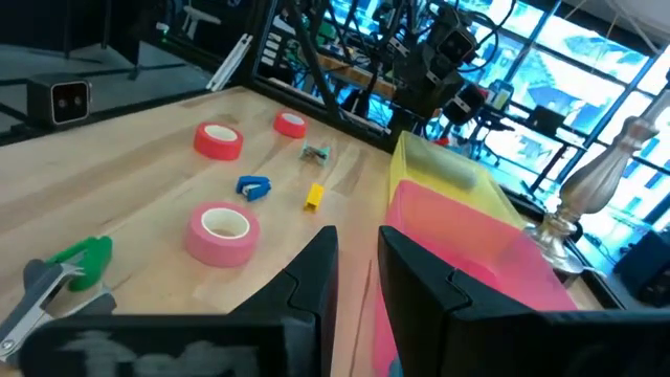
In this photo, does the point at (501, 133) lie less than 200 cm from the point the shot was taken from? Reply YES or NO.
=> NO
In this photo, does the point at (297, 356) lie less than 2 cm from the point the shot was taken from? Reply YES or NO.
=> NO
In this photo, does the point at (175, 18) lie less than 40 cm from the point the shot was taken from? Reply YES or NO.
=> NO
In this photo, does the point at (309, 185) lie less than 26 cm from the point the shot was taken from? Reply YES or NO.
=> NO
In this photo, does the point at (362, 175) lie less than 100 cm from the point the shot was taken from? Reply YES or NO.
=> YES
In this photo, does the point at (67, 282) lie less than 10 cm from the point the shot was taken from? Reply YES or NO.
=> NO
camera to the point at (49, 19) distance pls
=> about 225.4 cm
